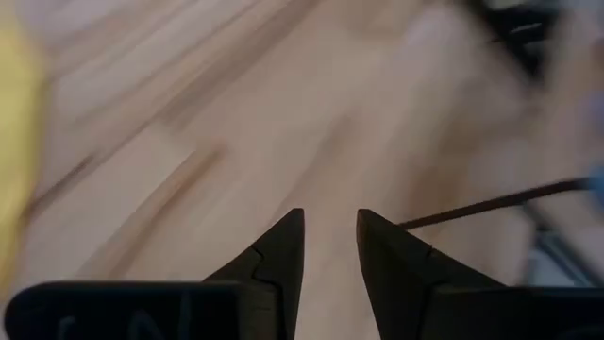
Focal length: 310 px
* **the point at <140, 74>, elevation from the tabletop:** 0.0 cm
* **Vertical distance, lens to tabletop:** 27.0 cm
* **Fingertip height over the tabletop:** 17.4 cm
